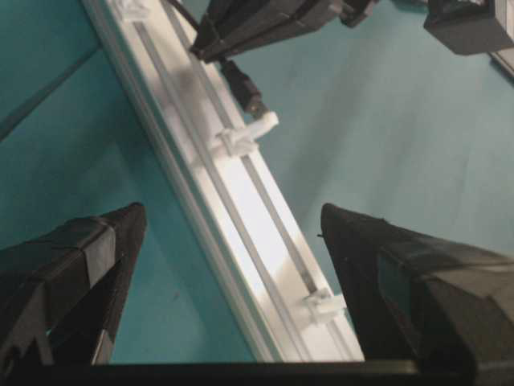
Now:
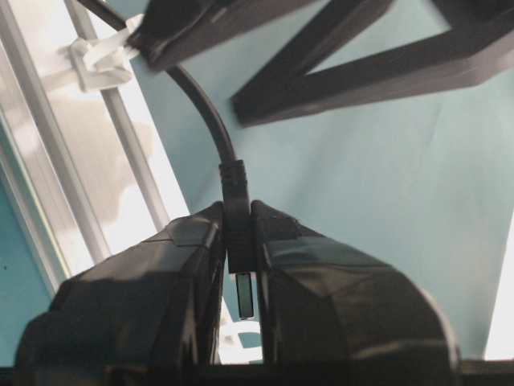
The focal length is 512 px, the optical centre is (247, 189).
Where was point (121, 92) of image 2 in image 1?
[250, 157]
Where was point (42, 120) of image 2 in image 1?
[211, 174]
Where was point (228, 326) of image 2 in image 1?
[332, 296]
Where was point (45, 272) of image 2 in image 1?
[216, 266]
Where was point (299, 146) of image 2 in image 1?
[362, 193]
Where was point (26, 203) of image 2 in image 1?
[205, 223]
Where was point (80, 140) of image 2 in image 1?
[231, 185]
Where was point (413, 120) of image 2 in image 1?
[446, 172]
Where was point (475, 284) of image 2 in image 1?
out of view
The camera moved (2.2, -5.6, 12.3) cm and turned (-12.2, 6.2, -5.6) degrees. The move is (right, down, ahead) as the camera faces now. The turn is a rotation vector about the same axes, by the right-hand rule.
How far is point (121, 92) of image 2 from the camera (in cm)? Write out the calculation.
Same point in image 1: (250, 157)
Lens distortion: small
Without the rotation = (250, 157) rotated by (12.2, -6.2, 5.6) degrees = (202, 42)
Parallax in x = 202 - 121 = 81 px
Pixels from centre = 202 - 247 = -45 px
Depth = (focal length * move right - pixels from centre * move ahead) / parallax = (512 * 2.2 - (-45) * 12.3) / 81 = (1126.4 - (-553.5)) / 81 = 1679.9 / 81 = 20.7 cm
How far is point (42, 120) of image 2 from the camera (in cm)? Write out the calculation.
Same point in image 1: (211, 174)
Lens distortion: small
Without the rotation = (211, 174) rotated by (12.2, -6.2, 5.6) degrees = (160, 55)
Parallax in x = 160 - 42 = 118 px
Pixels from centre = 160 - 247 = -87 px
Depth = (focal length * move right - pixels from centre * move ahead) / parallax = (512 * 2.2 - (-87) * 12.3) / 118 = (1126.4 - (-1070.1)) / 118 = 2196.5 / 118 = 18.6 cm
